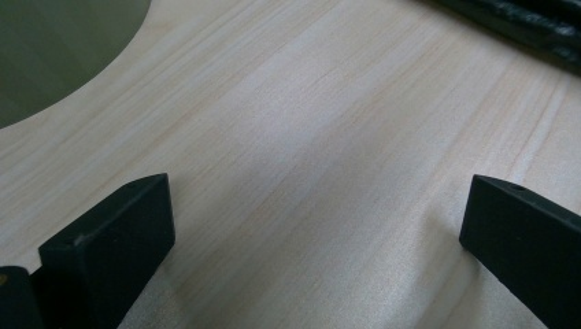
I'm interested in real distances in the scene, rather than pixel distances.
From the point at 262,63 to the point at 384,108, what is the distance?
57mm

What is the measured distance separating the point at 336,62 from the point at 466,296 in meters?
0.102

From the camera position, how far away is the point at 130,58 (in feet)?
0.440

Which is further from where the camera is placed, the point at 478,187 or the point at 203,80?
the point at 203,80

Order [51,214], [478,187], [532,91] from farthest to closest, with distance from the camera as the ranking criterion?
[532,91] → [51,214] → [478,187]

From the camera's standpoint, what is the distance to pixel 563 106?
0.399 feet

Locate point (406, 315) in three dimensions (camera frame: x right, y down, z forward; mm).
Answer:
(34, 45, 88)

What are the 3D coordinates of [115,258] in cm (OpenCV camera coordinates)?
(-3.5, 1.9, 5.9)

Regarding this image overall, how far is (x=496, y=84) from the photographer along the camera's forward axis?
0.127 meters

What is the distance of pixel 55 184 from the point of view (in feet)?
0.351

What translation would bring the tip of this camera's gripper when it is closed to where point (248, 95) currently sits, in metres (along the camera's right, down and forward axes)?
(-0.027, -0.036, 0.011)

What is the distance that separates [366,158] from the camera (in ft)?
0.366

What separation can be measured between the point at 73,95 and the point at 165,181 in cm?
8.1

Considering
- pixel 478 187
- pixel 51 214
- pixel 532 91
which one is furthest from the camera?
pixel 532 91

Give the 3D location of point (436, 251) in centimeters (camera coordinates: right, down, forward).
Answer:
(4.8, 2.8, 9.6)

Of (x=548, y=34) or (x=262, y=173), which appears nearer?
(x=262, y=173)

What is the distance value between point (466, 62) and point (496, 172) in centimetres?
5.4

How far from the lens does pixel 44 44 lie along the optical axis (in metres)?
0.109

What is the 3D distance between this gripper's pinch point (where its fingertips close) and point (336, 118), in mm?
28

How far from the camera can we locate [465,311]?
8.9 centimetres

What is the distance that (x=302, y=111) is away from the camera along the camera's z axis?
0.121m

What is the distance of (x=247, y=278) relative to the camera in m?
0.093

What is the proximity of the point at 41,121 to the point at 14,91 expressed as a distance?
0.013 metres

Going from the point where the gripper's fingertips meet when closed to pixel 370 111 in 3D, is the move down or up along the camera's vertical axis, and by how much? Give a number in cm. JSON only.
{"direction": "up", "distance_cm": 2.9}

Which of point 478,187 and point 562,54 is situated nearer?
point 478,187

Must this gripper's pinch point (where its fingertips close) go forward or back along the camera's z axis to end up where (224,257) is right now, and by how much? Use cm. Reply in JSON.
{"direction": "back", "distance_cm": 1.8}

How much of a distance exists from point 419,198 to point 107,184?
112mm
